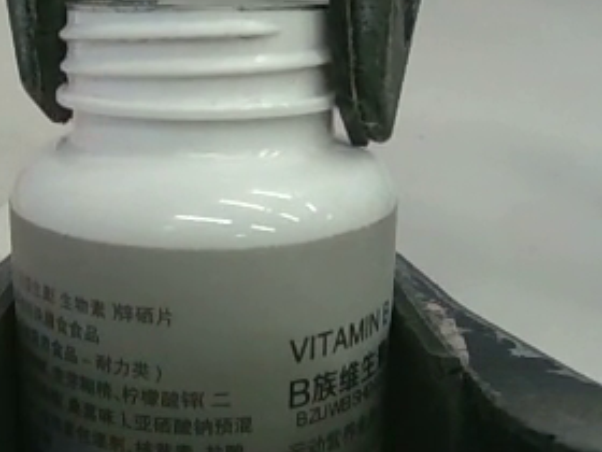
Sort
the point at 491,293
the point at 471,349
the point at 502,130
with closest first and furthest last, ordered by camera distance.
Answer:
the point at 471,349 → the point at 491,293 → the point at 502,130

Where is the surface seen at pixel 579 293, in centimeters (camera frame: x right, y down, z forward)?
(10.7, 2.5, 34.0)

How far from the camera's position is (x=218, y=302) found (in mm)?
87

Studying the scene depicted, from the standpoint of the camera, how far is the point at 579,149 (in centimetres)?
39.8

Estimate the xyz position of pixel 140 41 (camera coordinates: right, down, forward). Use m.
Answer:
(-0.017, -0.020, 0.087)

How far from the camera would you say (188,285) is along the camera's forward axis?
8.6 cm

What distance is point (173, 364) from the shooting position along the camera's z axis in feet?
0.292

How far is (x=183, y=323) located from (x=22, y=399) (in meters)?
0.030

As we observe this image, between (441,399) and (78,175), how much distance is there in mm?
45

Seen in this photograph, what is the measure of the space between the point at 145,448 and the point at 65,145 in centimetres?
3.5

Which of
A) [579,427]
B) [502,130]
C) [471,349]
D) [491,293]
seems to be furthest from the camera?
[502,130]

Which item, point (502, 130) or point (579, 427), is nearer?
point (579, 427)

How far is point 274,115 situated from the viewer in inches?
3.53

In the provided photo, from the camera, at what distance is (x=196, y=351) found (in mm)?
89

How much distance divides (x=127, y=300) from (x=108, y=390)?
0.43 inches

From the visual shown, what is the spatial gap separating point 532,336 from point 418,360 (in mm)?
235

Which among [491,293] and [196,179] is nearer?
[196,179]

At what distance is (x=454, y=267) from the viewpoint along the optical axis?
13.62 inches

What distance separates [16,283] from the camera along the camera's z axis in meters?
0.101

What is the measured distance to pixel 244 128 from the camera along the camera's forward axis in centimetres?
9.0

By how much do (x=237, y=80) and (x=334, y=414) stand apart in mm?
39

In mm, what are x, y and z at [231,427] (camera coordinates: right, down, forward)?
(-8, 21, 92)

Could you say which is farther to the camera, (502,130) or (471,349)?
(502,130)
